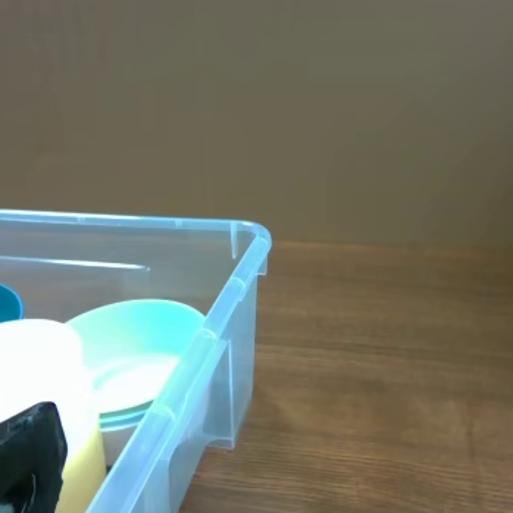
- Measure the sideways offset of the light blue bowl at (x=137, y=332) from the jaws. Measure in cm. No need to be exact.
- 13 centimetres to the left.
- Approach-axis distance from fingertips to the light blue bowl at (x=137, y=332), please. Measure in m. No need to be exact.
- 0.24 metres.
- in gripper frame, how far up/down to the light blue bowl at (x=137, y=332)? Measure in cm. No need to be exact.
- 14 centimetres down.
